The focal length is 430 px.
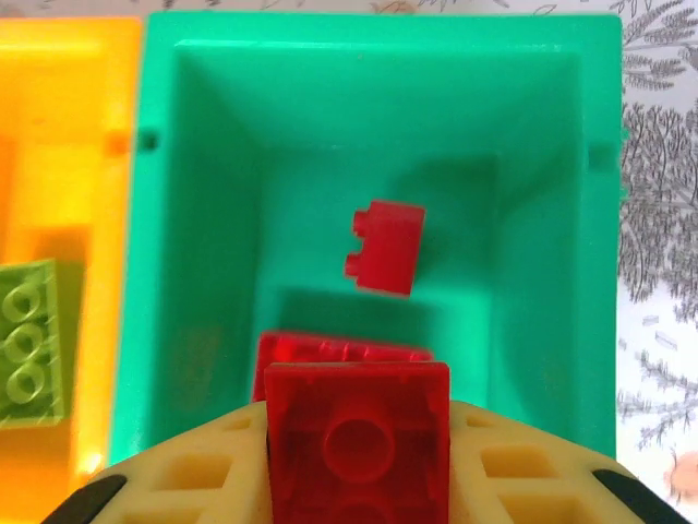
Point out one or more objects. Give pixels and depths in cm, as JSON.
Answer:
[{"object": "small red brick", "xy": [384, 246], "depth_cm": 14.5}, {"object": "wider red brick", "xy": [327, 352], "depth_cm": 15.0}, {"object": "green rectangular plastic bin", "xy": [218, 164], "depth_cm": 13.8}, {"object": "red studded plastic brick", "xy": [357, 431], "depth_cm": 6.4}]

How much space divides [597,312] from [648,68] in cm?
13.6

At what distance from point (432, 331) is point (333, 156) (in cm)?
8.4

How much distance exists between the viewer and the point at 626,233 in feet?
0.559

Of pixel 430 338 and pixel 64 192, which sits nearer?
pixel 430 338

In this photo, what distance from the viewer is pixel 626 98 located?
173 millimetres

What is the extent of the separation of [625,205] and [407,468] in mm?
156

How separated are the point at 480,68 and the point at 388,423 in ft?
0.297

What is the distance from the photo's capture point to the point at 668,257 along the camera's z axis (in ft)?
0.552

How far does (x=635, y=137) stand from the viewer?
172 millimetres

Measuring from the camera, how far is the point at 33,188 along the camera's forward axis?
0.196m

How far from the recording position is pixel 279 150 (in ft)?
0.597

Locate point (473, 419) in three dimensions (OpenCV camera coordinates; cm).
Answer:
(2.3, 3.0, 7.9)

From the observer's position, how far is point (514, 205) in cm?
14.8

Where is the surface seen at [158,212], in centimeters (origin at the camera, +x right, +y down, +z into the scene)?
(-4.9, -1.2, 10.7)

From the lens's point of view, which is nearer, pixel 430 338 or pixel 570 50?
pixel 570 50

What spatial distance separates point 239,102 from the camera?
13.8 cm

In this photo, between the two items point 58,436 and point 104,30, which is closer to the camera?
point 104,30
